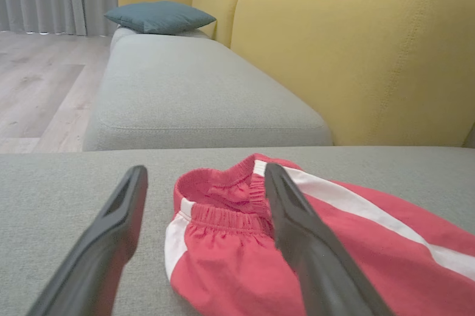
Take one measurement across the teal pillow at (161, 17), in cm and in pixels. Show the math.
Real size ≈ 63.2 cm
Edge pixels: (106, 17), (213, 17)
Apparent size = 213 - 106 = 107 px
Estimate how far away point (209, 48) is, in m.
1.257
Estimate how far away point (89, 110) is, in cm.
148.2
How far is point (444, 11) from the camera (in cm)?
54.1
